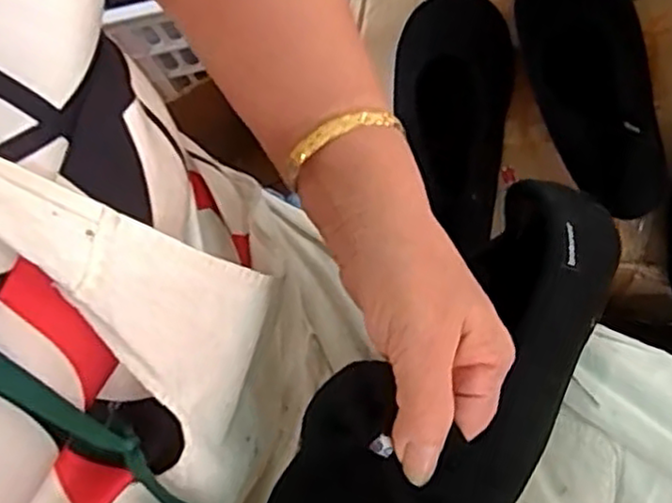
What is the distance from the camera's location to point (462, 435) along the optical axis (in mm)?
290

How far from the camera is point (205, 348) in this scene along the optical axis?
288 millimetres

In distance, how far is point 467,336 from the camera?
290mm

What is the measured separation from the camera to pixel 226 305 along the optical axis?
0.296m

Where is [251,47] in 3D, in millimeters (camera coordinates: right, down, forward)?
(-33, -89, 338)

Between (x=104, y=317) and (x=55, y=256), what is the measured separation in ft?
0.085

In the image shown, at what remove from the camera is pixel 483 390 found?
29.3cm

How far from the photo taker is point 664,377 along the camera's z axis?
37.5cm

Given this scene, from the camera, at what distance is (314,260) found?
43.9cm

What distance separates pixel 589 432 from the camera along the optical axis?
0.362m

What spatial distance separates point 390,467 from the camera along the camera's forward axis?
0.947ft

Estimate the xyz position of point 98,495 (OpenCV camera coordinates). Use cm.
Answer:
(-8.7, 9.5, 28.9)

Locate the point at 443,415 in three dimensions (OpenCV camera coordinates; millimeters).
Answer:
(44, 66, 274)

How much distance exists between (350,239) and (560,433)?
6.59 inches
